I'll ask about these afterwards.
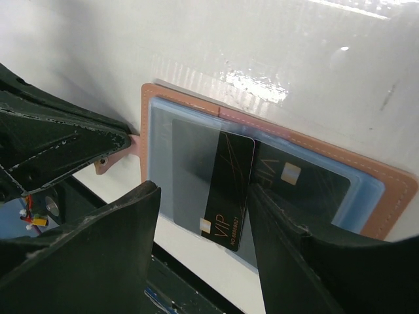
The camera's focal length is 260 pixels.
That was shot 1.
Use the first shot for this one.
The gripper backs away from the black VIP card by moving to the left.
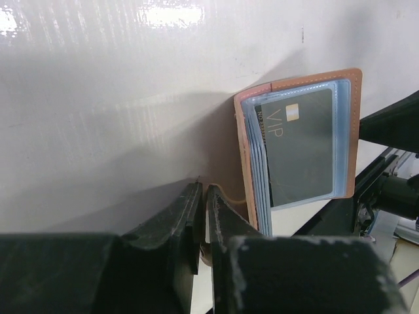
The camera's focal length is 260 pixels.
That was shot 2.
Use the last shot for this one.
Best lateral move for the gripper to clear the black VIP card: left.
